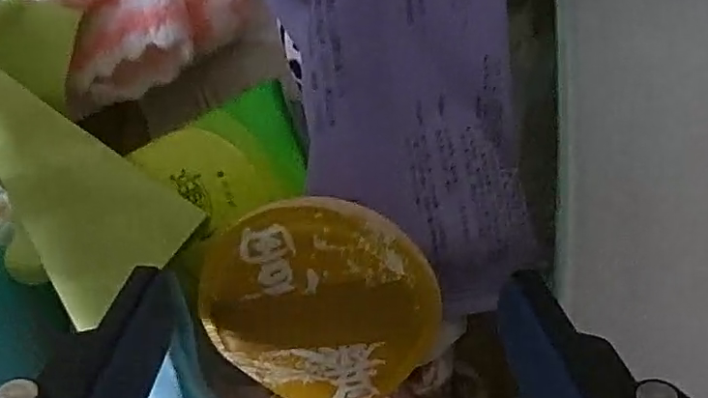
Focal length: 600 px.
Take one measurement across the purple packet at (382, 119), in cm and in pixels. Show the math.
Physical size ~ 4.8 cm
Edges: (310, 134), (510, 94)
Size in pixels = sqrt((510 - 310)**2 + (134 - 94)**2) = 204 px
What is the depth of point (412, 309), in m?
0.114
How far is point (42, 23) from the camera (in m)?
0.166
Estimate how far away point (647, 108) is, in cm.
15.1
